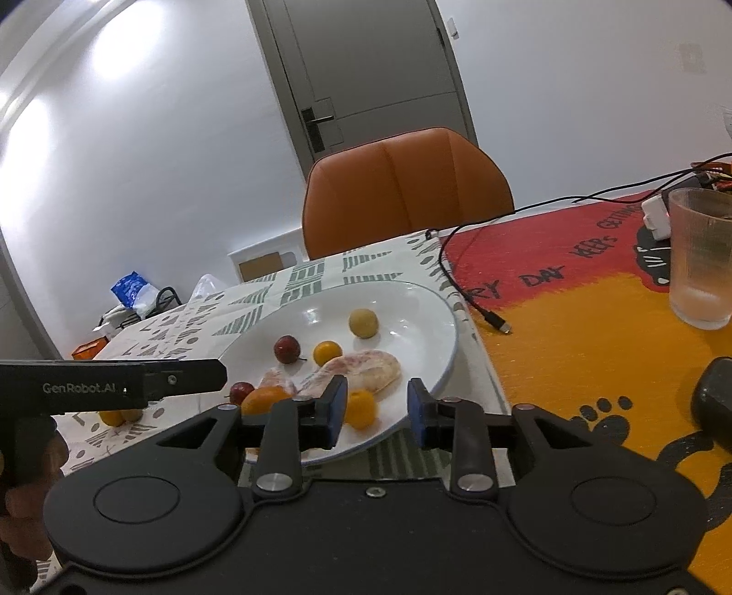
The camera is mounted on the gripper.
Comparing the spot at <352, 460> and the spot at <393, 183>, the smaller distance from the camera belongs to the spot at <352, 460>.
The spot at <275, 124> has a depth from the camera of 150 centimeters.
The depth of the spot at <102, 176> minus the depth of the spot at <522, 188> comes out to 25 centimeters.
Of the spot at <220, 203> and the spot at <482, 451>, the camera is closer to the spot at <482, 451>.
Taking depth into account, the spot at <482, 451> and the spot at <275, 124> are 179 centimeters apart.
